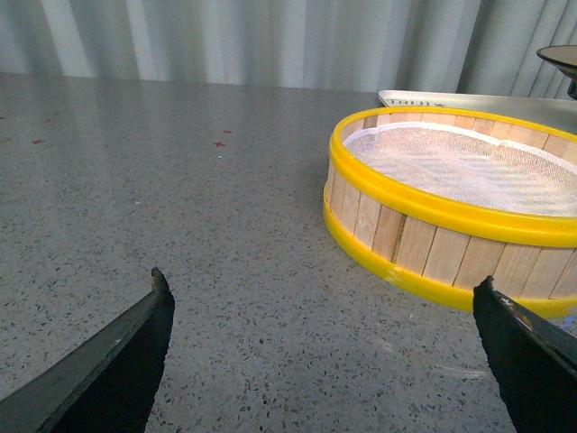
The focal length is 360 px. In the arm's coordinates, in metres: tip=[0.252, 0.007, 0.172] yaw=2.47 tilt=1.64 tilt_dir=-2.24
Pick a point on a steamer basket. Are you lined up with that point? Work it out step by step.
Steamer basket: pixel (434, 245)
Spot straight below the gripper: below the picture
Gap right in the picture ≈ 0.075 m
Gap up in the picture ≈ 0.095 m
Picture right, in the arm's axes = (cos(yaw), sin(yaw)) = (cos(2.47), sin(2.47)) = (-0.783, 0.622)
Picture up, in the arm's axes = (-sin(yaw), cos(yaw)) = (-0.622, -0.783)
Move = gap right × picture right + gap up × picture up = 0.075 × (-0.783, 0.622) + 0.095 × (-0.622, -0.783) = (-0.118, -0.028) m
Goal = tip + move = (0.252, 0.007) + (-0.118, -0.028) = (0.134, -0.021) m
Length of the move = √((-0.118)² + (-0.028)²) = 0.121 m
Lined up (within 0.02 m)? 0.121 ≥ 0.02, so no
